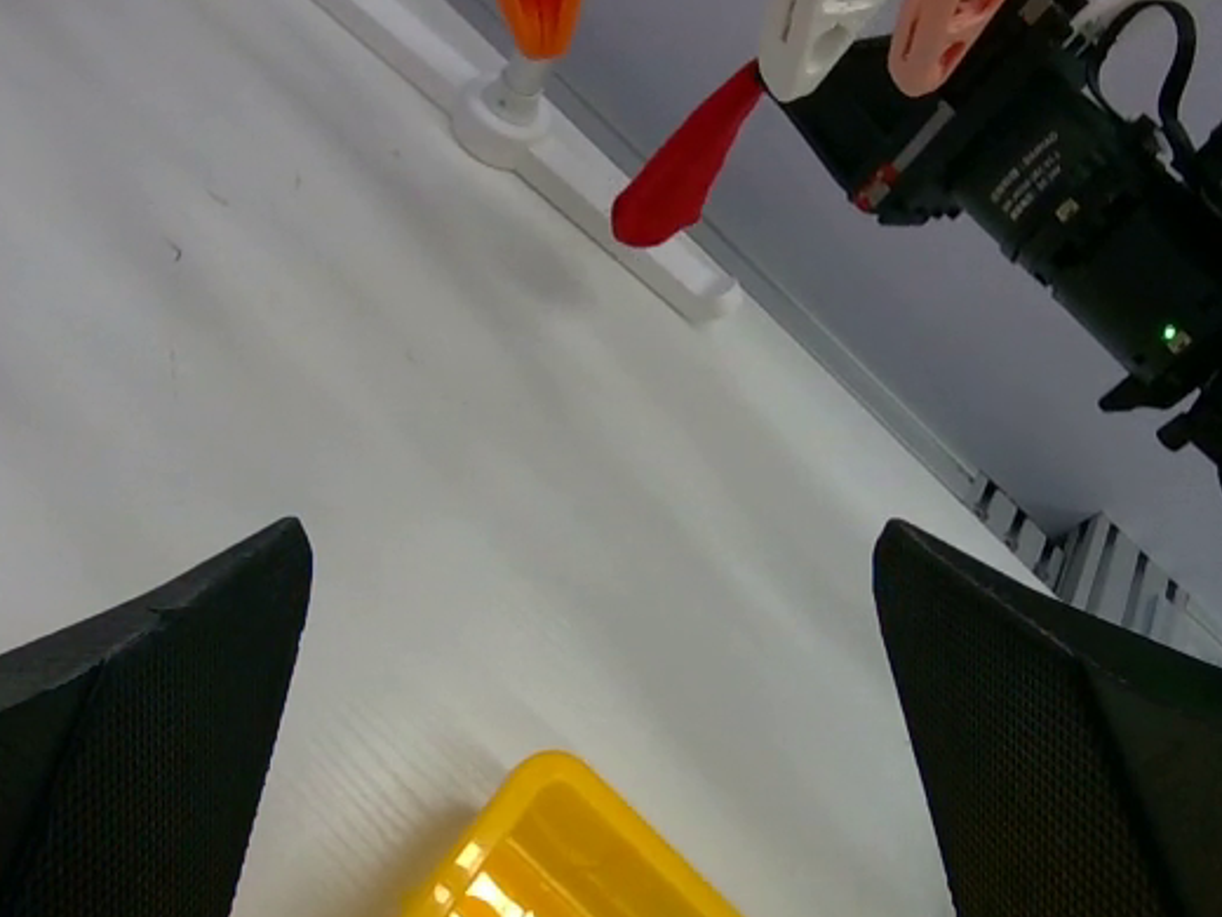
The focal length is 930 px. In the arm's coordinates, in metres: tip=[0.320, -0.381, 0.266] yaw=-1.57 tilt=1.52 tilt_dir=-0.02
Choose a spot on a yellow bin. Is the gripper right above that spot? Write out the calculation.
Yellow bin: pixel (558, 894)
Where the gripper would land: (296, 861)
Gap right in the picture ≈ 0.102 m
Gap up in the picture ≈ -0.004 m
Picture right, in the arm's axes = (cos(yaw), sin(yaw)) = (cos(-1.57), sin(-1.57)) = (0.001, -1.000)
Picture up, in the arm's axes = (-sin(yaw), cos(yaw)) = (1.000, 0.001)
Move = gap right · picture right + gap up · picture up = 0.102 · (0.001, -1.000) + (-0.004) · (1.000, 0.001) = (-0.004, -0.102) m
New position = tip + move = (0.320, -0.381) + (-0.004, -0.102) = (0.316, -0.483) m
Length of the move = √((-0.004)² + (-0.102)²) = 0.102 m
Lined up (within 0.02 m)? 0.102 ≥ 0.02, so no
